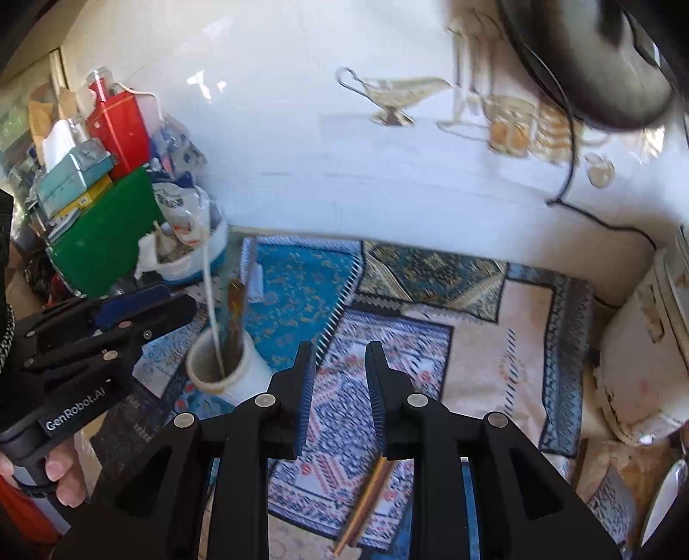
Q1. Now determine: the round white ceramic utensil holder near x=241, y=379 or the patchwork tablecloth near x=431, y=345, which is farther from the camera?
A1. patchwork tablecloth

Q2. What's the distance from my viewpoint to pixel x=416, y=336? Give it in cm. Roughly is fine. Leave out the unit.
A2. 37

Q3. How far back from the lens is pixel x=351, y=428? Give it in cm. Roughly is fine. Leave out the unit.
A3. 30

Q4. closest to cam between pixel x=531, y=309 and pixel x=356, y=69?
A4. pixel x=356, y=69

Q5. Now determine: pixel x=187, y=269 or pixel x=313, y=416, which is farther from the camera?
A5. pixel x=187, y=269

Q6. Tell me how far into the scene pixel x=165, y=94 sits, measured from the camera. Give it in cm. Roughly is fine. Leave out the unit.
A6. 32

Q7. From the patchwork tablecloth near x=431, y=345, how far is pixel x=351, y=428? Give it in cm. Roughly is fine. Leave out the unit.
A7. 16

